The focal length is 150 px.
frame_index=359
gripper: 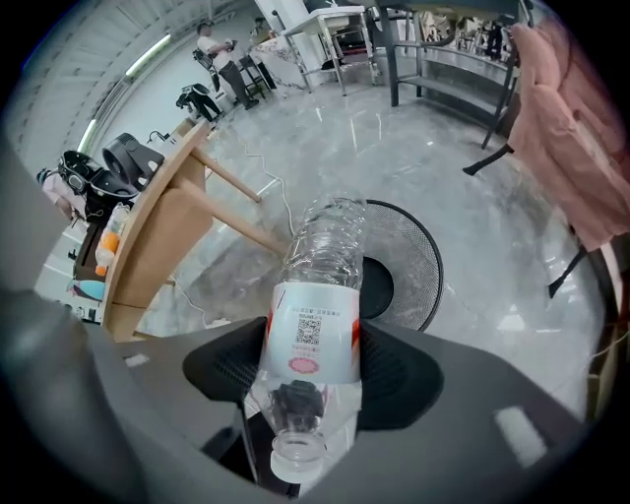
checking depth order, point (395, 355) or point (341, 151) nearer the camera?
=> point (395, 355)
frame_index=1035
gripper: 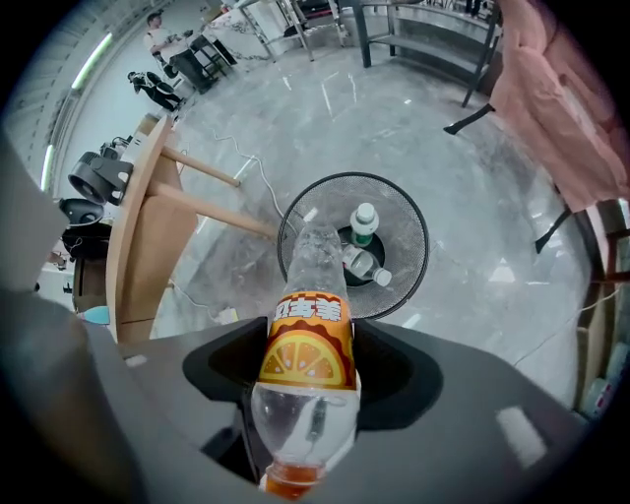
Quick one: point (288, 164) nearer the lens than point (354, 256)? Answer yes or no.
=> No
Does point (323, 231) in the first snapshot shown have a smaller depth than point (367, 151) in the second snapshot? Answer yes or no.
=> Yes
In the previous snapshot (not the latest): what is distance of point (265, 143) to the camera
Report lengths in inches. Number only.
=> 40.2
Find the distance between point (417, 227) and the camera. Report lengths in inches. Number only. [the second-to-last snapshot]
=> 7.6
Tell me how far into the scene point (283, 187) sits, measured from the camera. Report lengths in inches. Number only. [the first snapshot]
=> 28.5
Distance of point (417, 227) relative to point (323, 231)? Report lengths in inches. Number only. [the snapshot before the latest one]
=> 7.0
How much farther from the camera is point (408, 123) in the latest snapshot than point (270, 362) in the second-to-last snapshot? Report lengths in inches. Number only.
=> 15.3
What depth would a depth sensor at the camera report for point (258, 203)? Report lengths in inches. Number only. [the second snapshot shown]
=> 24.4
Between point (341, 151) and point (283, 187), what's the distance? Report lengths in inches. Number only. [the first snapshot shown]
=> 14.2
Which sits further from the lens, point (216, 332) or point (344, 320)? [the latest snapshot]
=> point (344, 320)
